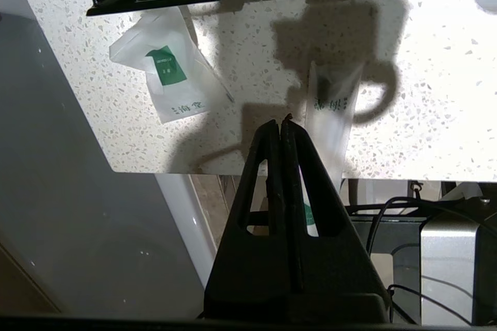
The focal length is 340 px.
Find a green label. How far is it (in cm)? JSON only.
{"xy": [170, 72], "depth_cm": 24.0}
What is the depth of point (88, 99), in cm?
31.3
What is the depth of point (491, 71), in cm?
21.3
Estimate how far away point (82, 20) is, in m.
0.27
